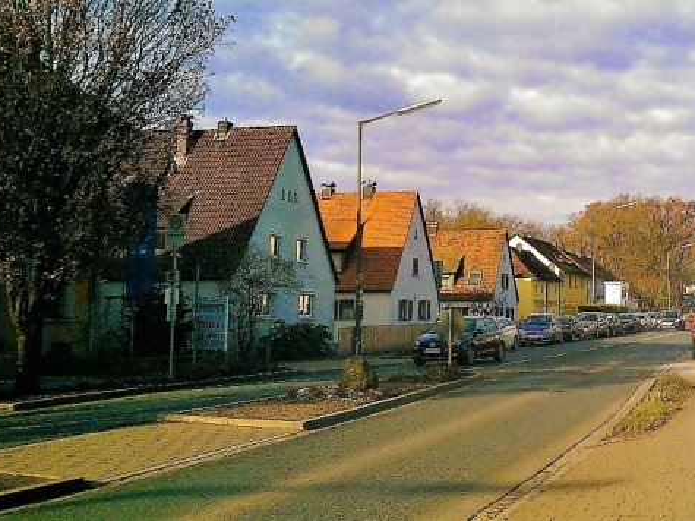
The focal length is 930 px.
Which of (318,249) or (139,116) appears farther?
(318,249)

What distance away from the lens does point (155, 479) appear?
409 inches

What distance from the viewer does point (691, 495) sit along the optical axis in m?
9.03

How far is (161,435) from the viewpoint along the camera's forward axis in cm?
1385

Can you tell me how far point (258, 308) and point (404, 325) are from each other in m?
15.1

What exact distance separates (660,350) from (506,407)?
26.6 meters

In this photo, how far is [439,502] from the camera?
9.19 m

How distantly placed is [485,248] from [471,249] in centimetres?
109

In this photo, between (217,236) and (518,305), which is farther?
(518,305)

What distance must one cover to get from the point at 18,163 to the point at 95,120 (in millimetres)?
1817

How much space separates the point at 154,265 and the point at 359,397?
47.3ft

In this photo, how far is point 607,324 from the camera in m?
65.3

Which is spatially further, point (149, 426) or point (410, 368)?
point (410, 368)

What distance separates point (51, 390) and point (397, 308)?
30622 mm

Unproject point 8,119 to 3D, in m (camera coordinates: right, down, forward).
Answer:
(-6.54, -2.72, 17.86)

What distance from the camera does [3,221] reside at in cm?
1816

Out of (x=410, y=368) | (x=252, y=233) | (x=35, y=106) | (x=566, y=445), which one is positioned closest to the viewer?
(x=566, y=445)

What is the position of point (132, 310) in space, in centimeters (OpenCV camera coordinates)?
(-706, 166, 3041)

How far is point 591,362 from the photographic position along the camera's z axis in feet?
110

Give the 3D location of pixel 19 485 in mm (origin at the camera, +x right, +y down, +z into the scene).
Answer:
(-3327, 2280, 9414)

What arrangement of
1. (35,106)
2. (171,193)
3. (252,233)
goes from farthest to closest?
(252,233), (171,193), (35,106)

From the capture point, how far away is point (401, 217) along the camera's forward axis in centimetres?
5181

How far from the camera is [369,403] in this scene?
57.9 ft
